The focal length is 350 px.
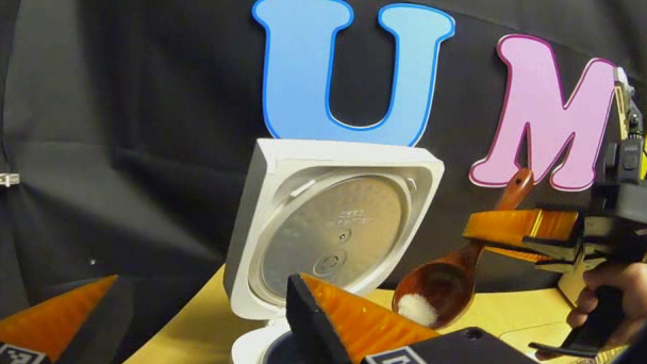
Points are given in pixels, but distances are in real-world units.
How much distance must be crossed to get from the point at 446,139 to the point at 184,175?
500 millimetres

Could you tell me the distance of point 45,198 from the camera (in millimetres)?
522

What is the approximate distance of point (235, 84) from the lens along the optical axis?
0.547m

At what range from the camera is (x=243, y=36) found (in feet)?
1.669

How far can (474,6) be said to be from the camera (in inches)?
18.61

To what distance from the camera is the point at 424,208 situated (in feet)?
1.380

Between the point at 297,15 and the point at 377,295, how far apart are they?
27.38 inches

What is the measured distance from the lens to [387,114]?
21.94 inches

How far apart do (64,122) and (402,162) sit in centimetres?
62.3

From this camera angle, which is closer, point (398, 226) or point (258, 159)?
point (258, 159)

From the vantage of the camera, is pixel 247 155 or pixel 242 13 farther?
pixel 247 155

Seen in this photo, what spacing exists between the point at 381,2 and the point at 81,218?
2.494 ft

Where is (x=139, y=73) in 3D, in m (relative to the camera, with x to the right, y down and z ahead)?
(-0.342, -0.231, 0.544)

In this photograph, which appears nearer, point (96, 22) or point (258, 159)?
point (258, 159)

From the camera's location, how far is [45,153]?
50.6 cm

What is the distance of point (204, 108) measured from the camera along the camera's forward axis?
571 millimetres

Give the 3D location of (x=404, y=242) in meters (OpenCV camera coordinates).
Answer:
(0.112, 0.091, 0.442)

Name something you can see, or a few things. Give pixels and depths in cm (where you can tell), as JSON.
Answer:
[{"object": "wooden spoon", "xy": [437, 284]}, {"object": "rice cooker", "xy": [331, 226], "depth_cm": 35.6}]
